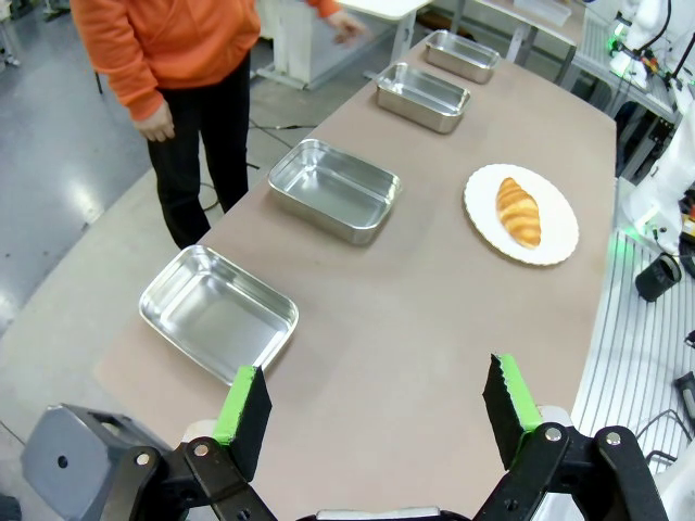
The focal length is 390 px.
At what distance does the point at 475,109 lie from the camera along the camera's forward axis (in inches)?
31.73

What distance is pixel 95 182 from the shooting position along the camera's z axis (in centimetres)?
175.2

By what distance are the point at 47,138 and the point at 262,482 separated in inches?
101.64

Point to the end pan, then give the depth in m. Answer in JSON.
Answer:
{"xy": [217, 313], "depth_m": 0.504}

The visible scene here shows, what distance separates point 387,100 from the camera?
29.22 inches

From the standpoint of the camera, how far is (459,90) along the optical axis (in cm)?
76.0

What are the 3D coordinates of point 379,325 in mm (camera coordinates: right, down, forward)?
(43, 78, 520)

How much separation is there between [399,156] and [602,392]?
608 mm

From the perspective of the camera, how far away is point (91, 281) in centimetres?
149.3

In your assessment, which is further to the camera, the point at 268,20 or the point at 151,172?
the point at 268,20

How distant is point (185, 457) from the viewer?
0.092m

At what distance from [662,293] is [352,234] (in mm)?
761

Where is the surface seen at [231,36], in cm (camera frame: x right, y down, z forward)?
(-25.8, -51.5, 75.2)

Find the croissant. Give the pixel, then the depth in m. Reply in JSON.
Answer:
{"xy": [518, 212], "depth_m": 0.598}

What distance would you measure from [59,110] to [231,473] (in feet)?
9.784

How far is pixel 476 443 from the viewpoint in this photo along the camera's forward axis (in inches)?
17.55

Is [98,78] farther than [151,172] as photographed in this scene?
Yes

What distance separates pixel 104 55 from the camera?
1.868 feet

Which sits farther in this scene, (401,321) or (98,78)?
(98,78)
